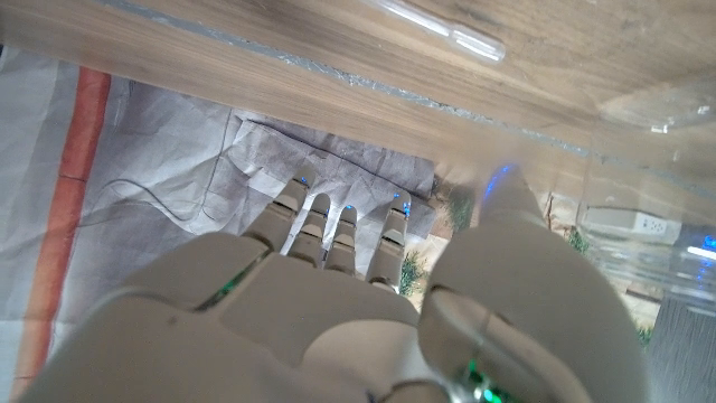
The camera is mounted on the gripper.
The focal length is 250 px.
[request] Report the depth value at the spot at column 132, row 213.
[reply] 43.6 centimetres.
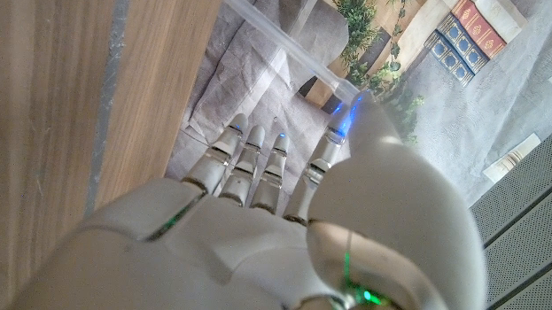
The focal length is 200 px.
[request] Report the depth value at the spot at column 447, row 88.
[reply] 45.3 centimetres.
